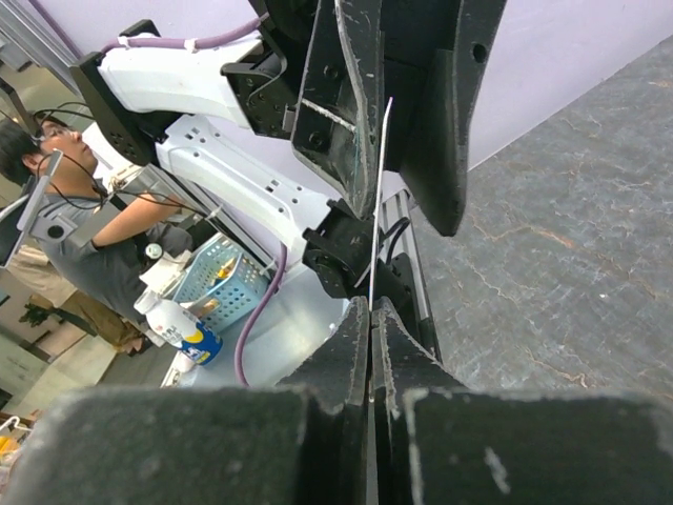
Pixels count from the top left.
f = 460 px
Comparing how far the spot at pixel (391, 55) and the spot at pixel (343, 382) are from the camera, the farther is the spot at pixel (391, 55).
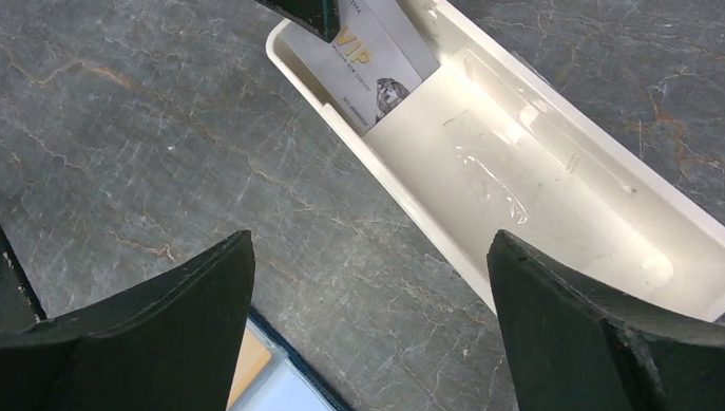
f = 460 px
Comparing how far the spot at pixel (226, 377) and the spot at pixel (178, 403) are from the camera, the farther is the spot at pixel (226, 377).
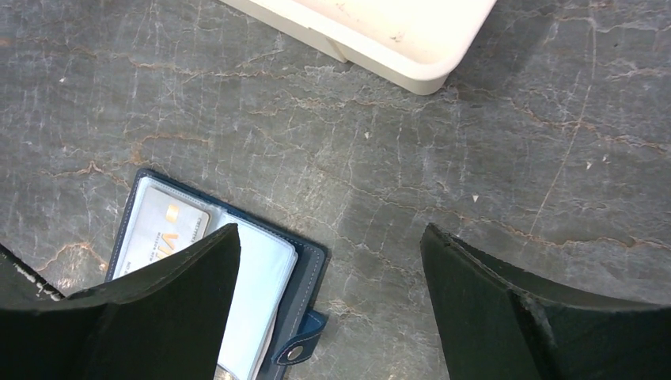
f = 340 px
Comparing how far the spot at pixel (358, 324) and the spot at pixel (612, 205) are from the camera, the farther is the spot at pixel (358, 324).
